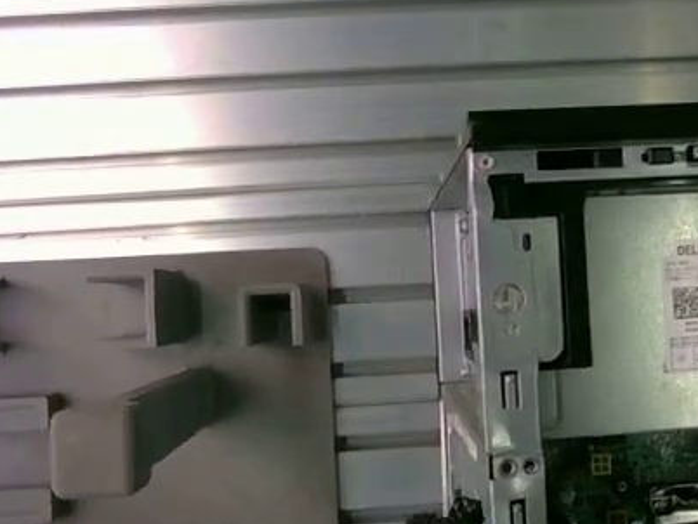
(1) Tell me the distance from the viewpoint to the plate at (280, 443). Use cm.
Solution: 36.4 cm
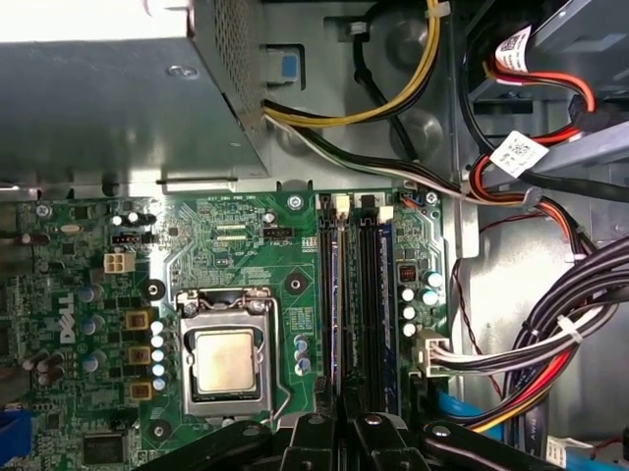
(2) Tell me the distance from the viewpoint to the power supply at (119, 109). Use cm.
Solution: 9.9 cm
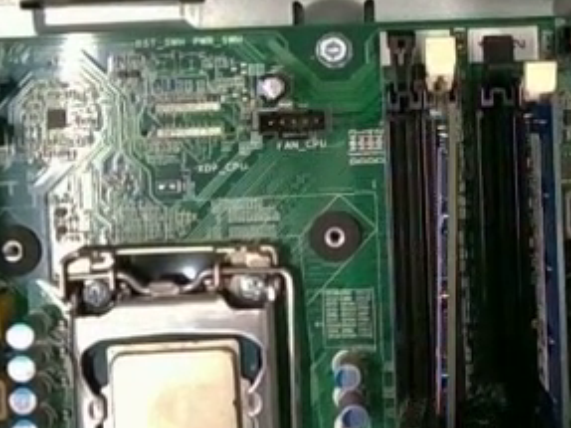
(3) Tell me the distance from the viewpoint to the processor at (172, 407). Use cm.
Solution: 19.2 cm
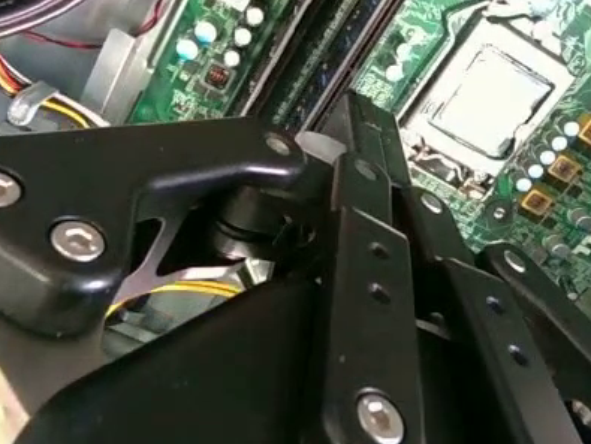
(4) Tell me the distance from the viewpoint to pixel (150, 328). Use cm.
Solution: 31.0 cm
